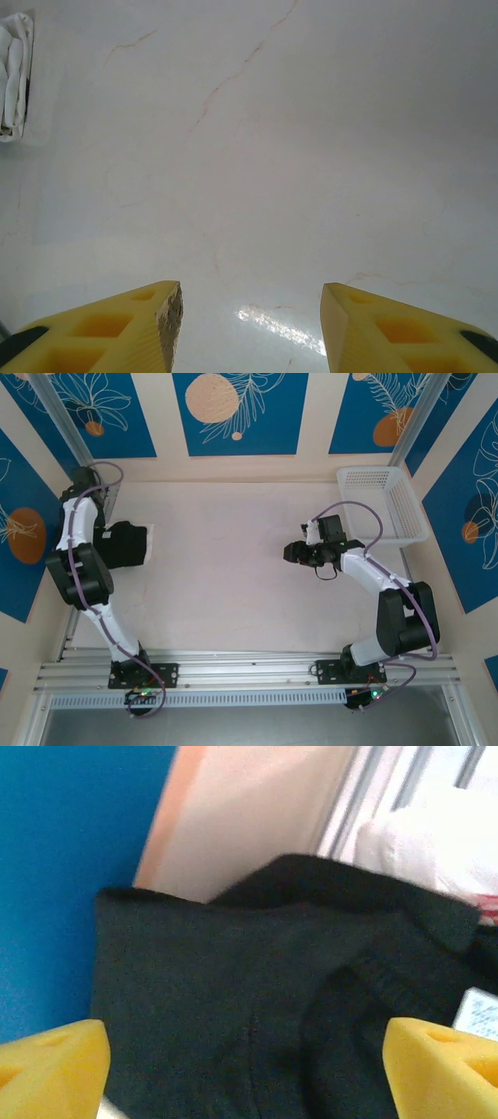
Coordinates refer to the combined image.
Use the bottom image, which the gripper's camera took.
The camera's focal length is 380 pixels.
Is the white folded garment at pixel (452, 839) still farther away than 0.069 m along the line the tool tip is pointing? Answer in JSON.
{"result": true}

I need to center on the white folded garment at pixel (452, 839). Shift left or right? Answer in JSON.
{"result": "right"}

